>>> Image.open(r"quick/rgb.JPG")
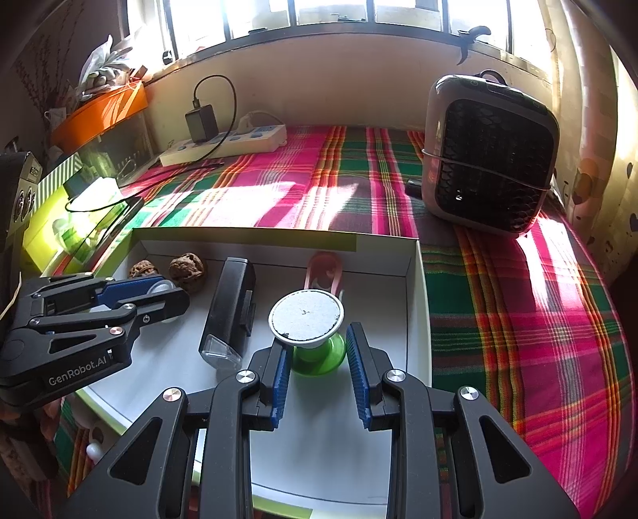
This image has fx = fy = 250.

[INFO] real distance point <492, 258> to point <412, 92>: 0.35m
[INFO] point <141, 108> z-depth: 0.36m
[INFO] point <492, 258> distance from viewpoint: 0.17m
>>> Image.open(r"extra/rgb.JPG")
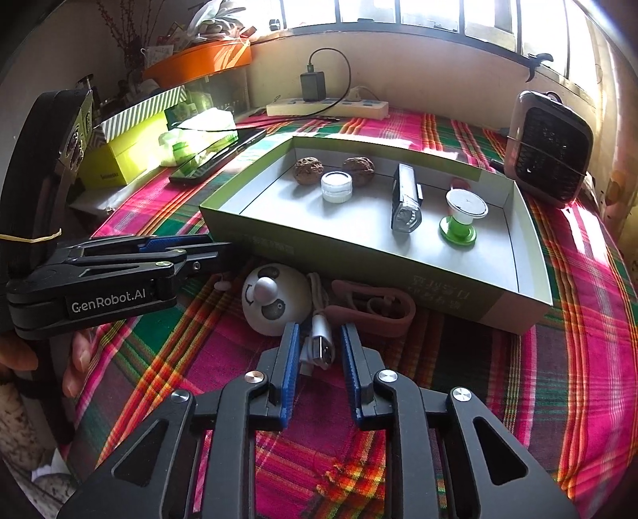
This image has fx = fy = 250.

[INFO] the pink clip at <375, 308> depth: 0.13m
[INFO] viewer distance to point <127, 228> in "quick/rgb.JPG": 0.25m
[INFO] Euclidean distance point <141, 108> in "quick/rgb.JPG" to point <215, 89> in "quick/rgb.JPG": 0.19m
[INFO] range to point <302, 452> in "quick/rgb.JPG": 0.10m
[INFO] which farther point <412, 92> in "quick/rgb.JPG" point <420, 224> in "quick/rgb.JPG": Point <412, 92> in "quick/rgb.JPG"
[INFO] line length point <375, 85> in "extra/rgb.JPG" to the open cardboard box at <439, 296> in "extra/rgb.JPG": 0.54m
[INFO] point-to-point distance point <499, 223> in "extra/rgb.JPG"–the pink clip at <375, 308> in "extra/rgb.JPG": 0.16m
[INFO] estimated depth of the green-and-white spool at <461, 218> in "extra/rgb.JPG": 0.16m
